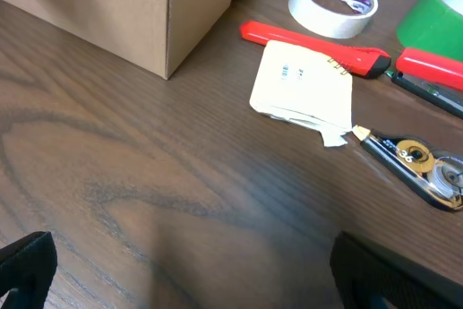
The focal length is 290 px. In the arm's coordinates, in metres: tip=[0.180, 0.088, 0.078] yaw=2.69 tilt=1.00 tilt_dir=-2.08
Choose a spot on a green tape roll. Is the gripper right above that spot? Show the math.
Green tape roll: at (436, 30)
Going straight down, the gripper lands at: (176, 287)
Offset right in the image ≈ 0.242 m
Offset up in the image ≈ 0.226 m
Image right, in the arm's axes = (cos(yaw), sin(yaw)) = (cos(2.69), sin(2.69)) = (-0.900, 0.436)
Image up, in the arm's axes = (-sin(yaw), cos(yaw)) = (-0.436, -0.900)
Move = offset right × image right + offset up × image up = 0.242 × (-0.900, 0.436) + 0.226 × (-0.436, -0.900) = (-0.316, -0.098) m
Goal = tip + move = (0.180, 0.088) + (-0.316, -0.098) = (-0.136, -0.010) m
Distance to move = √((-0.316)² + (-0.098)²) = 0.331 m
Lined up (within 0.02 m)? 0.331 ≥ 0.02, so no
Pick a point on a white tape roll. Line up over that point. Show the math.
White tape roll: at (330, 23)
Going straight down, the gripper lands at: (176, 287)
Offset right in the image ≈ 0.148 m
Offset up in the image ≈ 0.245 m
Image right, in the arm's axes = (cos(yaw), sin(yaw)) = (cos(2.69), sin(2.69)) = (-0.900, 0.436)
Image up, in the arm's axes = (-sin(yaw), cos(yaw)) = (-0.436, -0.900)
Move = offset right × image right + offset up × image up = 0.148 × (-0.900, 0.436) + 0.245 × (-0.436, -0.900) = (-0.240, -0.156) m
Goal = tip + move = (0.180, 0.088) + (-0.240, -0.156) = (-0.060, -0.068) m
Distance to move = √((-0.240)² + (-0.156)²) = 0.286 m
Lined up to begin with (within 0.02 m)? 0.286 ≥ 0.02, so no
